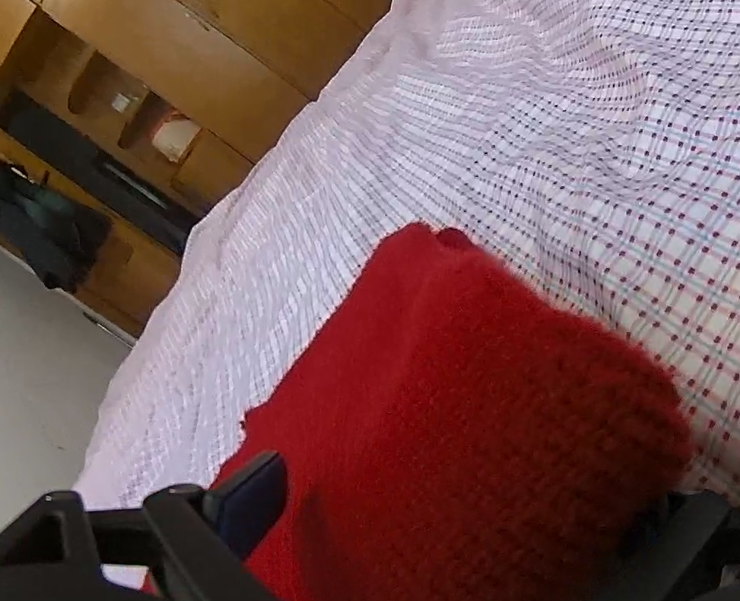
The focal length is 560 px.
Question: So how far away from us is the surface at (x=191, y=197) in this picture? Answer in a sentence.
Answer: Seen from the camera, the surface at (x=191, y=197) lies at a depth of 294.3 cm.

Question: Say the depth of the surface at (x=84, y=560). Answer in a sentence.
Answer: From the lens, the surface at (x=84, y=560) is about 6.7 cm away.

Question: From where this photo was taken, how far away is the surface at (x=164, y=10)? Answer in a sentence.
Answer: From the viewpoint of this photo, the surface at (x=164, y=10) is 227.9 cm away.

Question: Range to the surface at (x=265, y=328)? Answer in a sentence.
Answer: From the lens, the surface at (x=265, y=328) is about 45.2 cm away.

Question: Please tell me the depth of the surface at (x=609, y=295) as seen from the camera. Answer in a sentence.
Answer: The surface at (x=609, y=295) lies at roughly 15.3 cm from the camera.

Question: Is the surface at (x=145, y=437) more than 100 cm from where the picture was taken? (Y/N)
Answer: N

